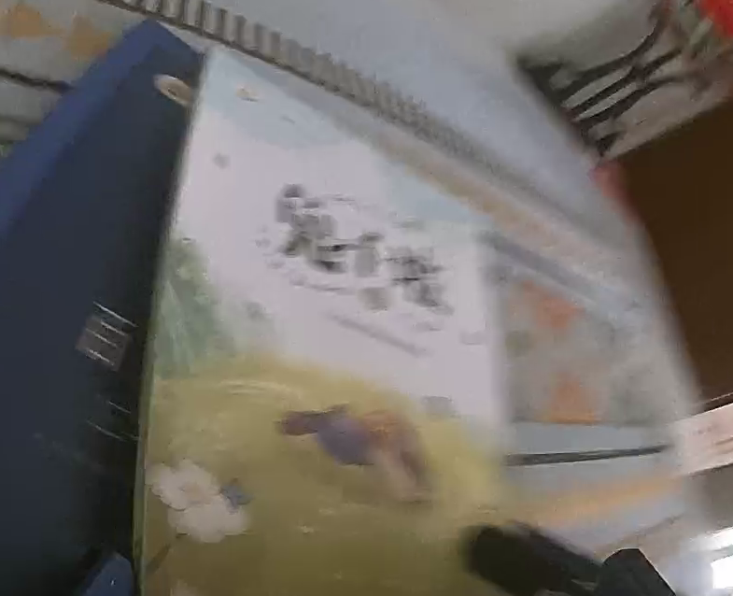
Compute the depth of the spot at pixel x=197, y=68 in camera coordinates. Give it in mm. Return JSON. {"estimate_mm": 214}
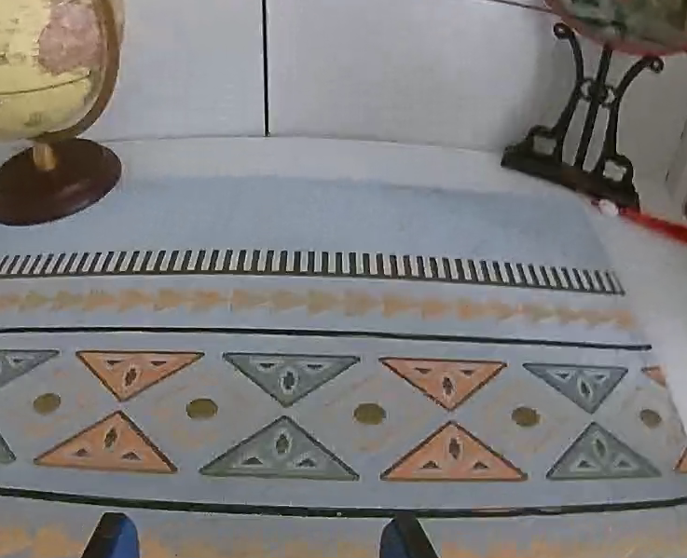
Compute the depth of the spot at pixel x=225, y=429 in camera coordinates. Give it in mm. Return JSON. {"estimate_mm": 315}
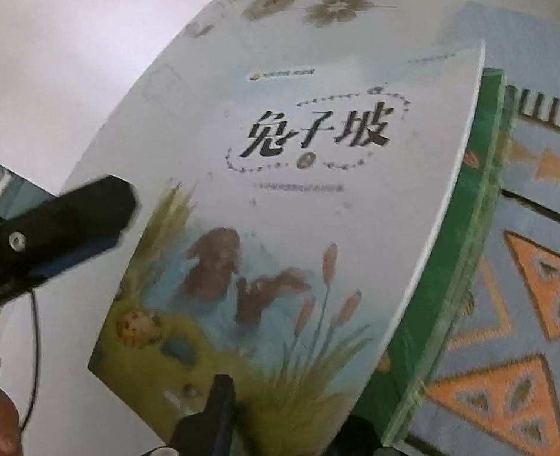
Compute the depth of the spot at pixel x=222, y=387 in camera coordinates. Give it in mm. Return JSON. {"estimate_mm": 104}
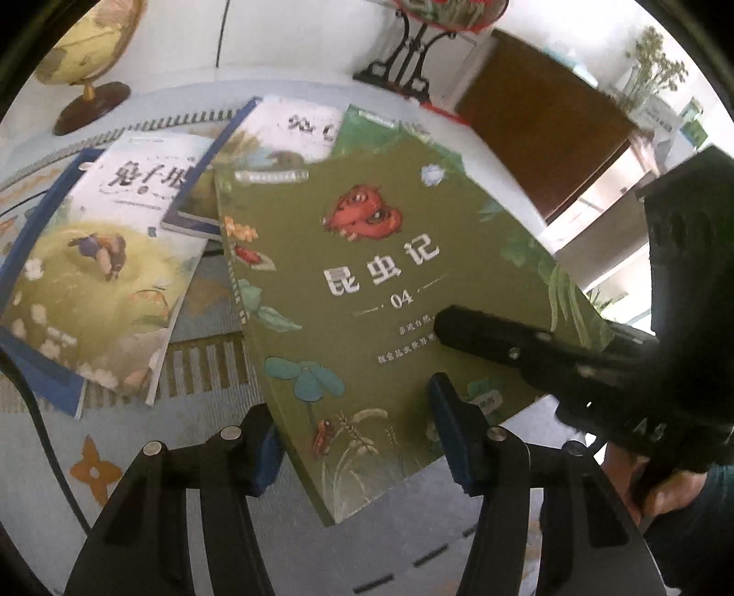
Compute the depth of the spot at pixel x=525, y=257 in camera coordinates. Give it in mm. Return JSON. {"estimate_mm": 141}
